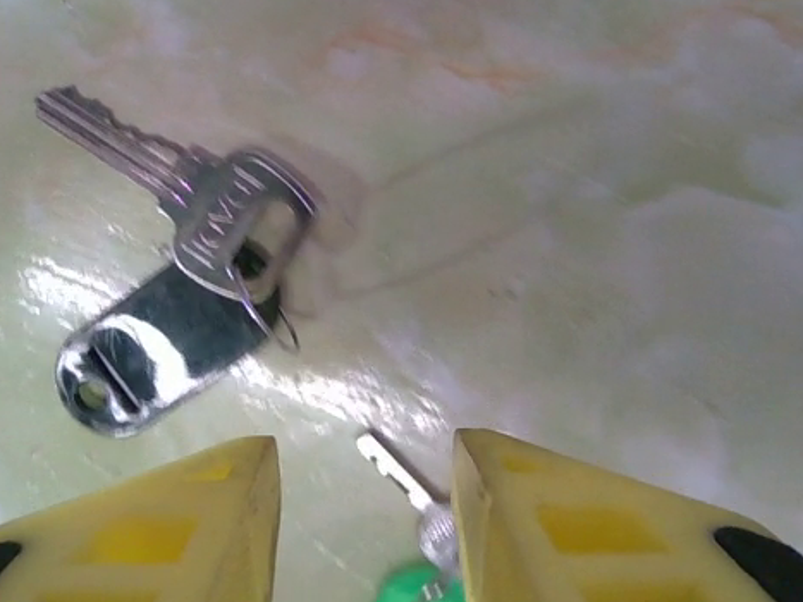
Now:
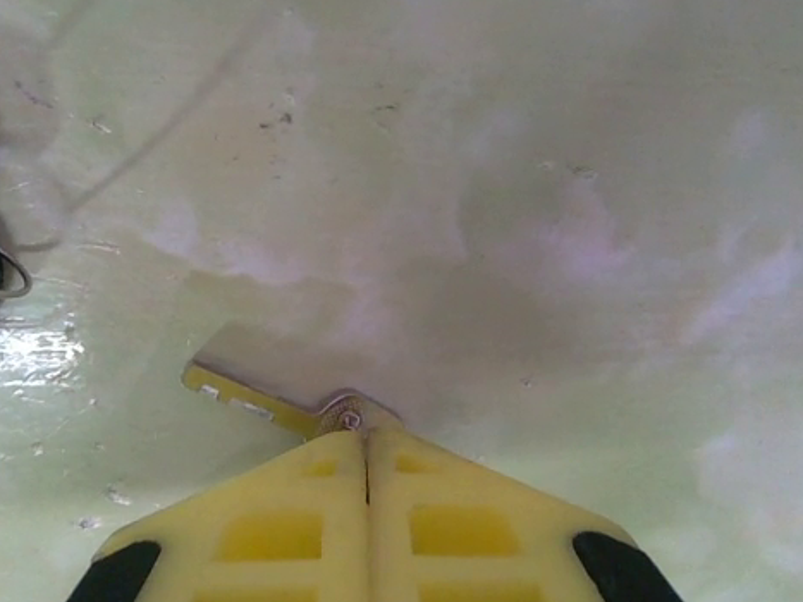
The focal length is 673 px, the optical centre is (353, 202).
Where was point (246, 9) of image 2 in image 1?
[513, 213]
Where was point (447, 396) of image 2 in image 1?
hidden
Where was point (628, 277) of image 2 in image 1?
[722, 507]
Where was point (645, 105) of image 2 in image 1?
[784, 382]
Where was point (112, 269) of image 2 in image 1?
[346, 349]
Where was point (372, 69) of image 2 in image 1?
[584, 283]
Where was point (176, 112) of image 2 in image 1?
[436, 263]
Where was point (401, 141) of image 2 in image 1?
[585, 340]
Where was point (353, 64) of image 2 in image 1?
[572, 275]
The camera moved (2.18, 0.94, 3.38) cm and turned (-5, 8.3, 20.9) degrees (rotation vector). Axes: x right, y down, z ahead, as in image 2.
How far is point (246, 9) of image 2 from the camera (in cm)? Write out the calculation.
In image 1: (513, 213)
Lens distortion: small
Corrected for the turn = (513, 213) rotated by (5, -8.3, -20.9) degrees = (398, 116)
Disparity in x = 398 - 246 = 152 px
Pixels from centre = 398 - 353 = 45 px
Depth = (focal length * move right - pixels from centre * move ahead) / disparity = (673 * 2.18 - 45 * 3.38) / 152 = (1467.14 - 152.1) / 152 = 1315.04 / 152 = 8.7 cm
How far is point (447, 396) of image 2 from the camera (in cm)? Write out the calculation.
In image 1: hidden, so can't triangulate
Depth ≈ 10.5 cm
